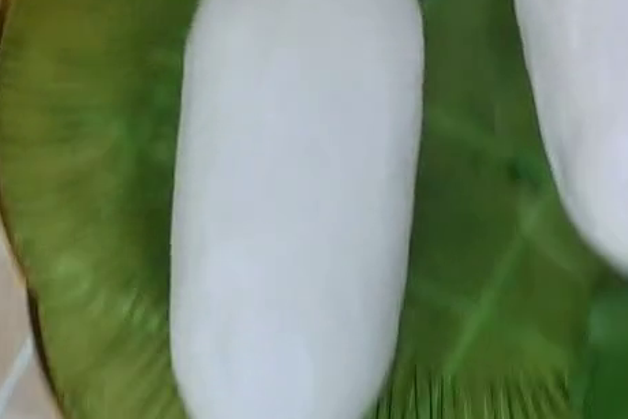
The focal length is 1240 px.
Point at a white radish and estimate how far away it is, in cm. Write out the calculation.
Location: (303, 51)
Edges: (175, 187), (411, 207)
Size in pixels = sqrt((411 - 175)^2 + (207 - 187)^2) = 237 px
Real size ≈ 5.1 cm
Depth = focal length * real size / size in pixels = 1240 * 5.1 / 237 = 26.7 cm
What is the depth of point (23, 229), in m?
0.283
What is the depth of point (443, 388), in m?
0.312
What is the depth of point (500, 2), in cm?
30.9
